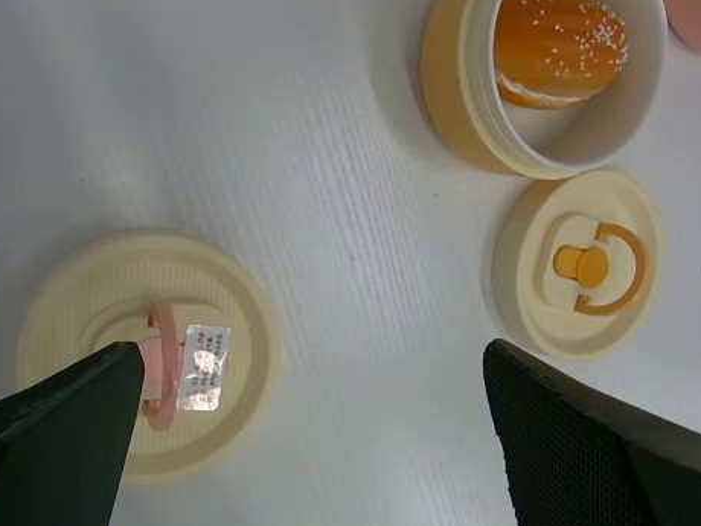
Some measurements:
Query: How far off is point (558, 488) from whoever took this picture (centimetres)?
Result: Roughly 10.6 centimetres from the viewpoint.
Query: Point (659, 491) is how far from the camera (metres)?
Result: Estimated at 0.075 metres.
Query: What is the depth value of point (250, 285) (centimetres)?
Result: Approximately 27.0 centimetres.
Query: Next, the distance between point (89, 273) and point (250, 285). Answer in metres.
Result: I get 0.070 metres.
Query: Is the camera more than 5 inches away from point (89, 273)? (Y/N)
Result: Y
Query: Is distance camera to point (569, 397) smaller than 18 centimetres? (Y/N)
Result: Y
